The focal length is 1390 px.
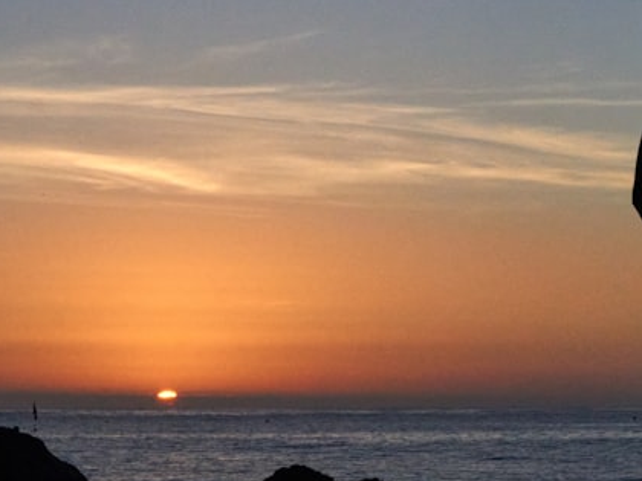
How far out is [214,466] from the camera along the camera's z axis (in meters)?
62.8

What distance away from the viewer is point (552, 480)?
1895 inches

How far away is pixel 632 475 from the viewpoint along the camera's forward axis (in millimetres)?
48292

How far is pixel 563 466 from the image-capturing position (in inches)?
2339

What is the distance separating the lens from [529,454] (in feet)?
244

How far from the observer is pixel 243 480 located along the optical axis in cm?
5187

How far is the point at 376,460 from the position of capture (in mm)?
70904
